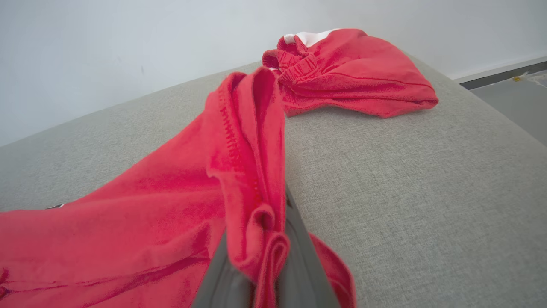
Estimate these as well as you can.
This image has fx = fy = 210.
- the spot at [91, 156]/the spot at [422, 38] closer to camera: the spot at [91, 156]
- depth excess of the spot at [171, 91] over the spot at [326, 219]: 19.5 cm
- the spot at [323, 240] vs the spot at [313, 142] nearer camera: the spot at [323, 240]
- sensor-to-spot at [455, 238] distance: 13.0 cm
